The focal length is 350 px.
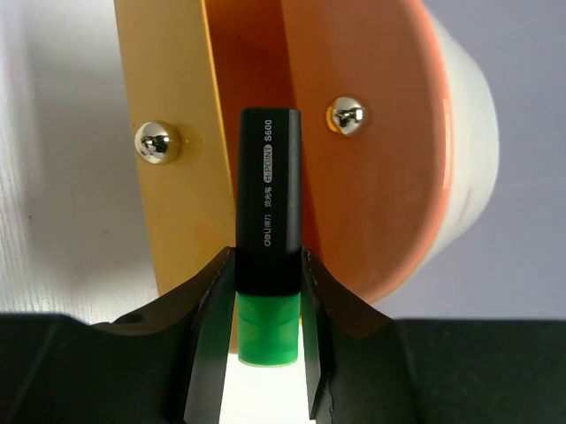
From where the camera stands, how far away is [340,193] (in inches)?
7.61

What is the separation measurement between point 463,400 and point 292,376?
1.460 ft

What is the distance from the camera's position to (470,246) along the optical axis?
46.2 centimetres

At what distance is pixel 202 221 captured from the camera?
172 millimetres

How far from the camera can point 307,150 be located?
0.200 m

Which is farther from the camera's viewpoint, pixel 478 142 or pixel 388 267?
pixel 478 142

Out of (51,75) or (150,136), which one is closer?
(150,136)

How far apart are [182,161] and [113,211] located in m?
0.148

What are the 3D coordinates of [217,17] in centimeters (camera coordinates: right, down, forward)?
(-4.7, -14.3, 24.6)

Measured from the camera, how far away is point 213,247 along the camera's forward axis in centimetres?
16.9

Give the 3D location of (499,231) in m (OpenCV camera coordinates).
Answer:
(0.276, 0.019, 0.439)

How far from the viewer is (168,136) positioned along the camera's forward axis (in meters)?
0.172

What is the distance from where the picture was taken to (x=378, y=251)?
0.186 metres

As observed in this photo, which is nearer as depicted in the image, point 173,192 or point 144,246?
point 173,192

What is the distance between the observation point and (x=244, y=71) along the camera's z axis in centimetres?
27.4

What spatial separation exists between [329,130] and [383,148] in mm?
32

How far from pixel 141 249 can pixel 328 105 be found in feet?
0.687
